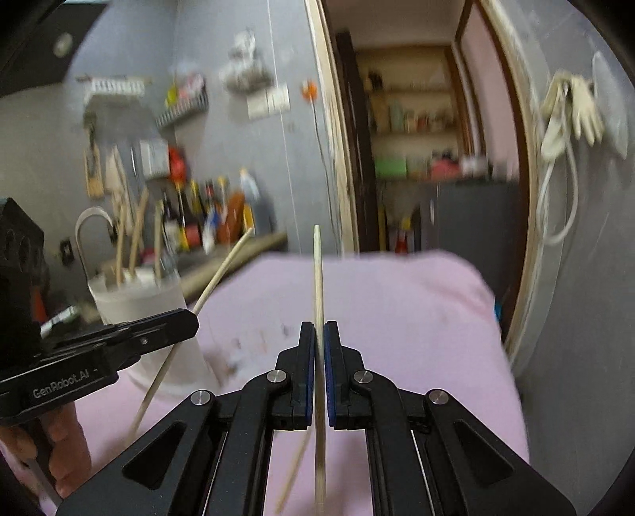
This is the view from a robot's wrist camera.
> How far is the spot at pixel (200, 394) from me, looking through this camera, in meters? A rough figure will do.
0.07 meters
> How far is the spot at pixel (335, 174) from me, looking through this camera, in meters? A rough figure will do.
0.78 meters
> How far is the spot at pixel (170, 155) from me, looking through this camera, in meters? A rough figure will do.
0.86 meters
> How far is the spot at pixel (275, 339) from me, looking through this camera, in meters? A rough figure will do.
0.30 meters
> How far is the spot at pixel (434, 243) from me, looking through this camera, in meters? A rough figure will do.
1.14 meters
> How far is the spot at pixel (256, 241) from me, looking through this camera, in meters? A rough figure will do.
0.83 meters
